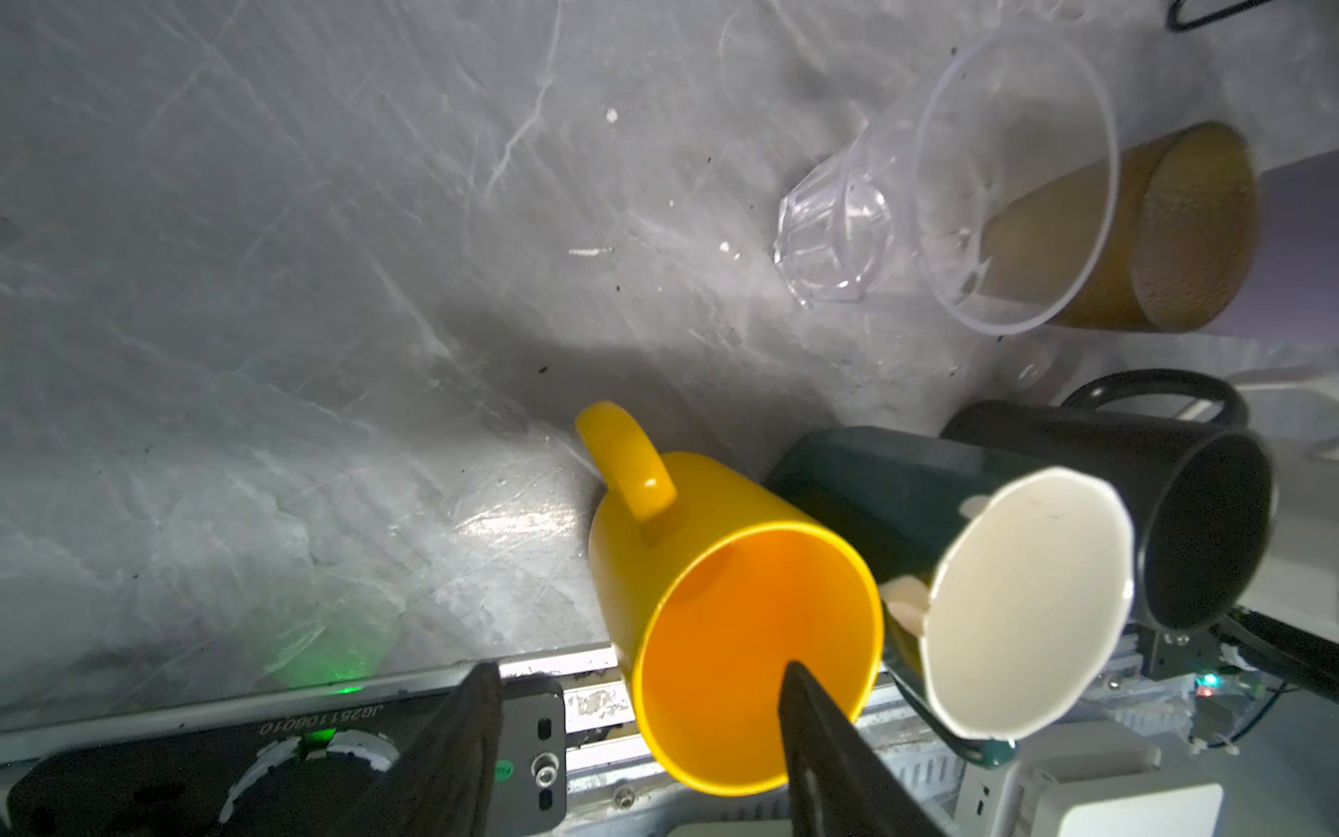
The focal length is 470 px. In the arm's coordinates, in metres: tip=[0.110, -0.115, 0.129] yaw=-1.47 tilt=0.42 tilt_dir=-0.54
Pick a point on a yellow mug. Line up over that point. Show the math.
Yellow mug: pixel (681, 530)
Spot straight below the gripper: (567, 504)
Offset right in the image ≈ 0.023 m
Offset up in the image ≈ 0.017 m, ignoring height (the point only appears below the landing spot because of the viewpoint)
Image right, in the arm's axes = (cos(yaw), sin(yaw)) = (cos(-1.47), sin(-1.47)) = (0.101, -0.995)
Image up, in the arm's axes = (-sin(yaw), cos(yaw)) = (0.995, 0.101)
Move = offset right * image right + offset up * image up = 0.023 * (0.101, -0.995) + 0.017 * (0.995, 0.101) = (0.019, -0.021) m
New position = tip + move = (0.110, -0.115) + (0.019, -0.021) = (0.129, -0.136) m
Distance to move = sqrt(0.019^2 + (-0.021)^2) = 0.028 m
Lined up before the move (within 0.02 m)? 0.028 >= 0.02, so no
